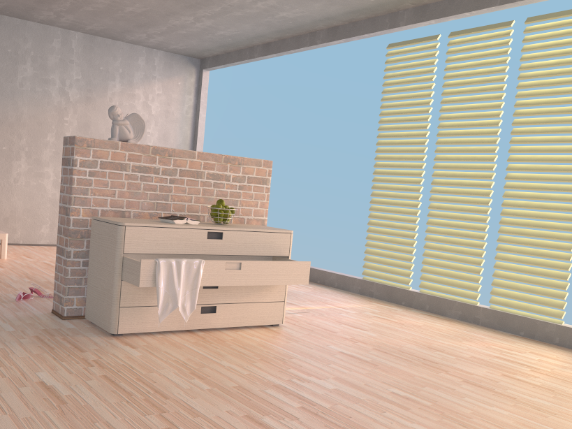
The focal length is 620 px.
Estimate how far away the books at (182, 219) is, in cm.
361.2
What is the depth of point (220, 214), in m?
3.79
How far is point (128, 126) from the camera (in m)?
3.68
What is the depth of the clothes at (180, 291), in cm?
323.3
